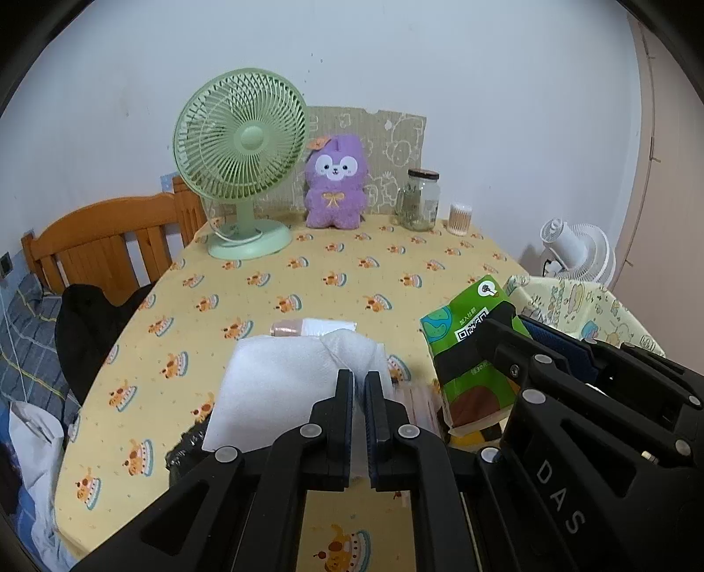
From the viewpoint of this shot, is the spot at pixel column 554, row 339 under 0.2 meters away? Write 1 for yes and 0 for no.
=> 1
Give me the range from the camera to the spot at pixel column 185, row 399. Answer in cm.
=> ~21.3 centimeters
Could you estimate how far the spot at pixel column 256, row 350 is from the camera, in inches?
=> ~5.5 inches
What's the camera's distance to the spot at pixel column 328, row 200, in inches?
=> ~21.1 inches
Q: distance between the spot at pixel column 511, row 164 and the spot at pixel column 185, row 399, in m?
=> ~0.899 meters
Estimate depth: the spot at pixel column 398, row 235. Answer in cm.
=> ~56.3 centimeters
